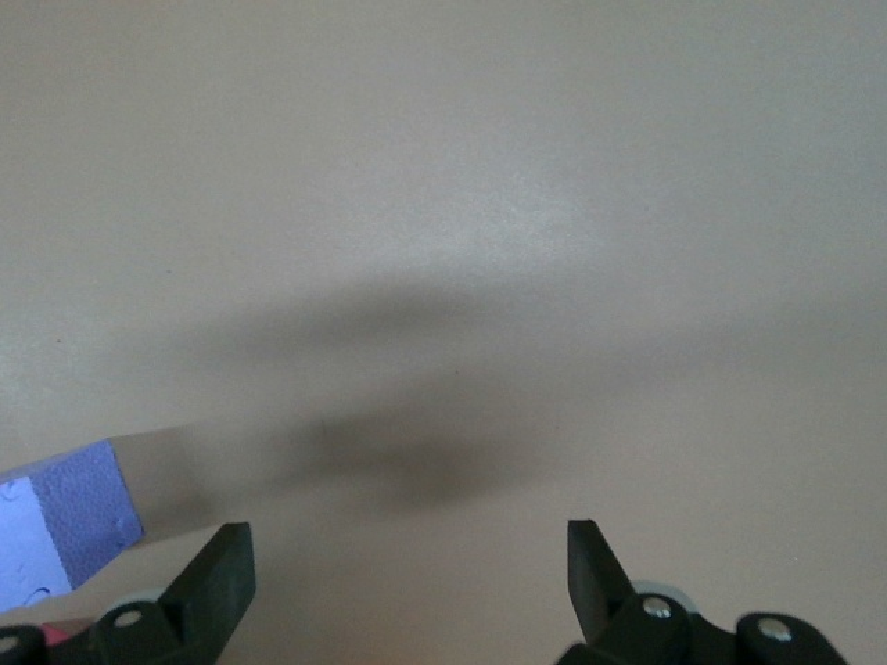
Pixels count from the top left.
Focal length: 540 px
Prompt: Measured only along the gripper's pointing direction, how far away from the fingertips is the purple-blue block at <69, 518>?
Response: 95 millimeters

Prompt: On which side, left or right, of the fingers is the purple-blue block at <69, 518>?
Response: left

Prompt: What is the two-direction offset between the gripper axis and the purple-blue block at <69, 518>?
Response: 174 millimeters left, 42 millimeters down

